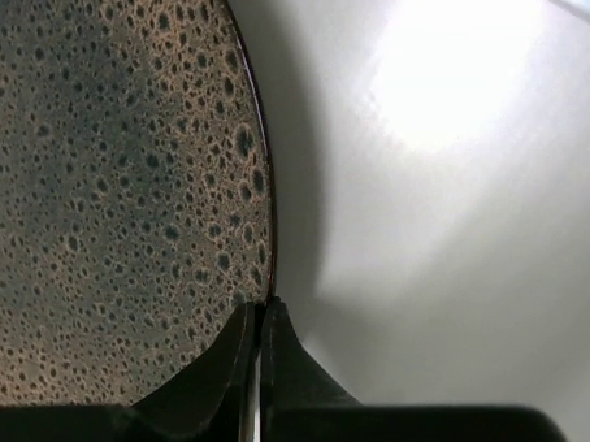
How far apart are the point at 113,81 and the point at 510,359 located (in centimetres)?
15.0

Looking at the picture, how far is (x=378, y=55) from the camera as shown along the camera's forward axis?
14.2cm

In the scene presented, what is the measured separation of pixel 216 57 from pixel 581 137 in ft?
0.33

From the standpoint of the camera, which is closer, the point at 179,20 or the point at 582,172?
the point at 582,172

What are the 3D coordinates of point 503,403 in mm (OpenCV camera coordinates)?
(60, 53, 146)

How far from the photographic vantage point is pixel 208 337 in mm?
168

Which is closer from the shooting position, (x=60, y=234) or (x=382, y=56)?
(x=382, y=56)

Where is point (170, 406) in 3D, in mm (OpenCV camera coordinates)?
(-19, 28, 75)

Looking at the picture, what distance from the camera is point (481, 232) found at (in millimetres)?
140

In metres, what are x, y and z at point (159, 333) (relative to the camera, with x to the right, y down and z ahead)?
(-0.048, 0.040, 0.179)

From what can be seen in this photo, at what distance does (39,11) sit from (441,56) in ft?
0.45

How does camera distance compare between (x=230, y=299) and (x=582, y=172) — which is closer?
(x=582, y=172)

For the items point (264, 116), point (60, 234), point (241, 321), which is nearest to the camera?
point (241, 321)

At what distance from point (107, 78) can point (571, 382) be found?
168 mm

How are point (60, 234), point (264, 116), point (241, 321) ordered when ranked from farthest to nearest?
point (60, 234), point (264, 116), point (241, 321)

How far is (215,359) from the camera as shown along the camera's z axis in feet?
0.32

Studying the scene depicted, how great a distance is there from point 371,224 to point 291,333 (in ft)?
0.17

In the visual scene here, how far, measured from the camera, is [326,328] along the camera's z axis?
16.6cm

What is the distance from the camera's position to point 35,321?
206 millimetres

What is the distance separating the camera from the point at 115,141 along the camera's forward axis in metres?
0.17

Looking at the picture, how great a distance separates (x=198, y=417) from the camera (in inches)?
2.73

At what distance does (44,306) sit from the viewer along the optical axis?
0.668 feet

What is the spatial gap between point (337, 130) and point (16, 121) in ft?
0.41
